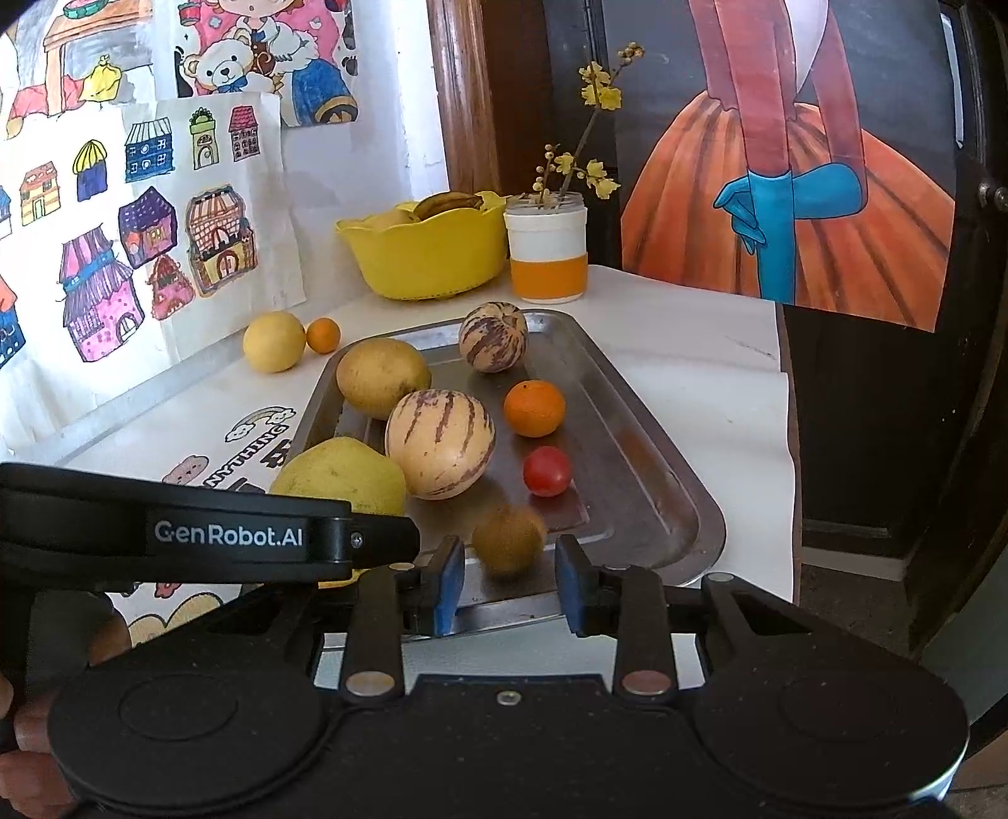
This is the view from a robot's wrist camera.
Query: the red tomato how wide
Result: 0.9 in
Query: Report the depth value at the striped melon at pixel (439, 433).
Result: 8.1 in
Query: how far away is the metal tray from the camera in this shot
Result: 8.3 in
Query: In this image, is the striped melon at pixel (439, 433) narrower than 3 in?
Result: yes
